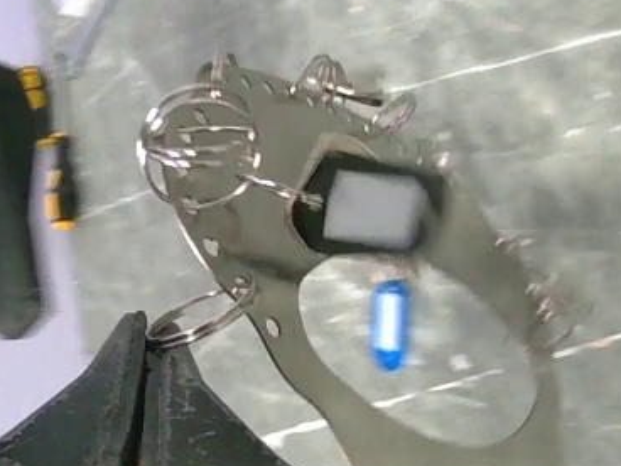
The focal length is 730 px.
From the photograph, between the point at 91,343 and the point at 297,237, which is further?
the point at 91,343

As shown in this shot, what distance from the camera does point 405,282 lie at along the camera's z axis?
0.394m

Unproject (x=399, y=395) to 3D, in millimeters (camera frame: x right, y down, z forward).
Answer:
(45, 86, 397)

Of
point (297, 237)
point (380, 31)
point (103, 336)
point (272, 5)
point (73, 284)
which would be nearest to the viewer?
point (297, 237)

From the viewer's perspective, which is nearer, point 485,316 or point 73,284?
point 485,316

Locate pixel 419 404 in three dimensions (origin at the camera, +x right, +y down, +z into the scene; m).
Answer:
(0.054, 0.088, 0.387)

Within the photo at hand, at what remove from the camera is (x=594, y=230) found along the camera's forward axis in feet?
1.049

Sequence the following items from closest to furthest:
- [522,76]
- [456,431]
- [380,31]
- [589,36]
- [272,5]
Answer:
[589,36] → [522,76] → [456,431] → [380,31] → [272,5]

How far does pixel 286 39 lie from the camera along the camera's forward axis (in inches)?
18.59

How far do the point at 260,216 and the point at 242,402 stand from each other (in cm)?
36.3

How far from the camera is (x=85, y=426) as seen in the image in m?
0.086

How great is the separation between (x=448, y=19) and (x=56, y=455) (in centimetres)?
34.0

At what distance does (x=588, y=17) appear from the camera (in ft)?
1.059

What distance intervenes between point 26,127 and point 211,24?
1.233 feet

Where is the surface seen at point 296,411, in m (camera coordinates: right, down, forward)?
(-0.010, 0.112, 0.461)

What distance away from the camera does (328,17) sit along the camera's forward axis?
44.3 cm

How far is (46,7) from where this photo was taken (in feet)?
2.647

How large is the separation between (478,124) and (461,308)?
8.8cm

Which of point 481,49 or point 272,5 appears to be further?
point 272,5

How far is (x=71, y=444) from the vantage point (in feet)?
0.260

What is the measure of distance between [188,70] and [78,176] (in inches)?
9.00

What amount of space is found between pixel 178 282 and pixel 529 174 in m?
0.313

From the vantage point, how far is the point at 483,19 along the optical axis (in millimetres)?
361
